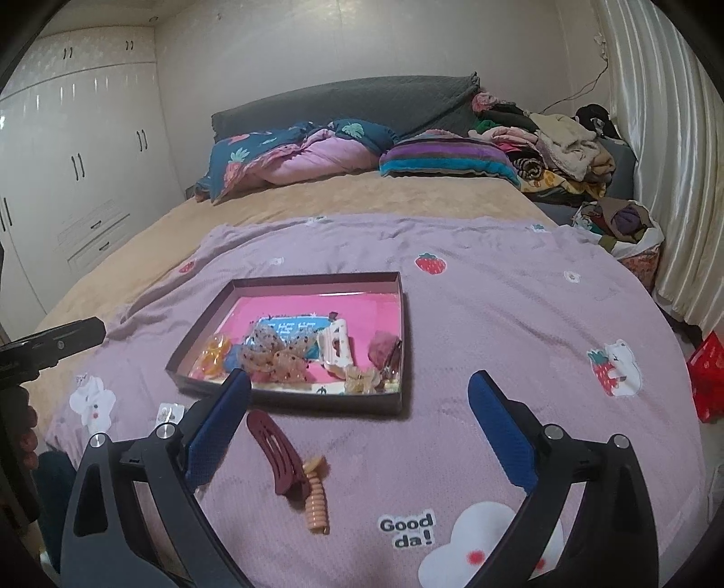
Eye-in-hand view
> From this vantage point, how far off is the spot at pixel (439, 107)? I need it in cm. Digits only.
159.4
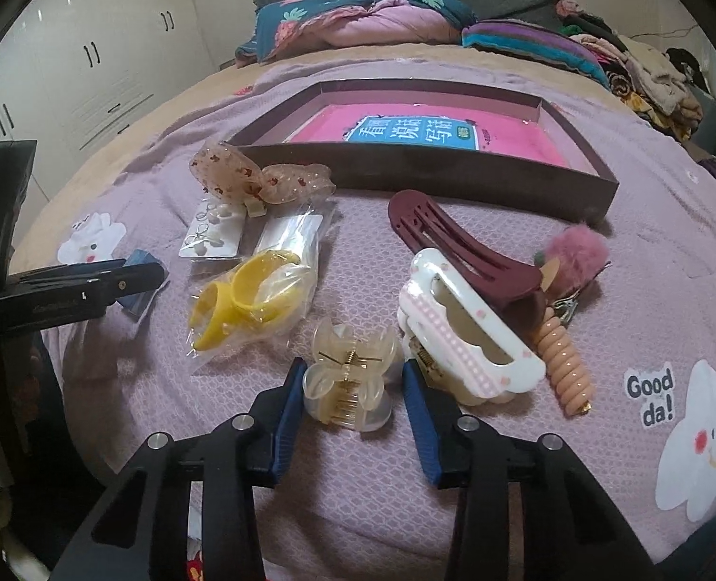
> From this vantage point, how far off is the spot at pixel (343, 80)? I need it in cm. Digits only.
32.1
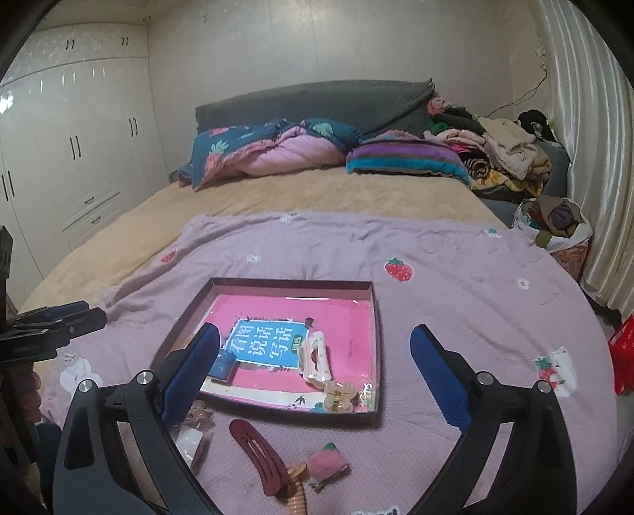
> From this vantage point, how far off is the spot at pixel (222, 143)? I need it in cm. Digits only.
119.3
